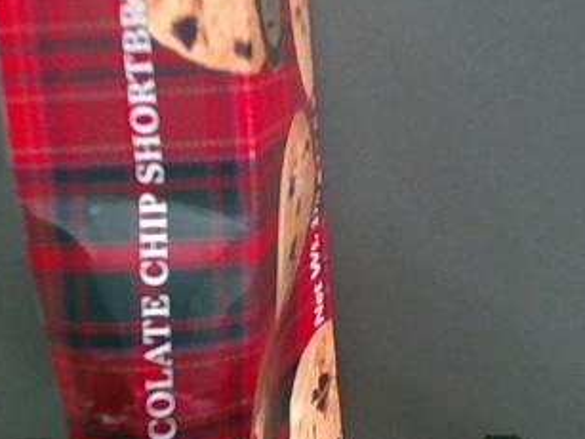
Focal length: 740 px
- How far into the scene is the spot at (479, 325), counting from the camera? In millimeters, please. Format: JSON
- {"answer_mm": 204}
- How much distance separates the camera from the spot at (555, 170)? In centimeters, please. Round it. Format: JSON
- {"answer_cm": 19}
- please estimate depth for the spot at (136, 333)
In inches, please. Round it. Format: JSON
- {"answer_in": 4}
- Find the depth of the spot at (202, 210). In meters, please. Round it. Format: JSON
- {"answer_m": 0.11}
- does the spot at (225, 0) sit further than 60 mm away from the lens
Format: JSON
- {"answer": true}
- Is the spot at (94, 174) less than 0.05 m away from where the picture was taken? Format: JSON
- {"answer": false}
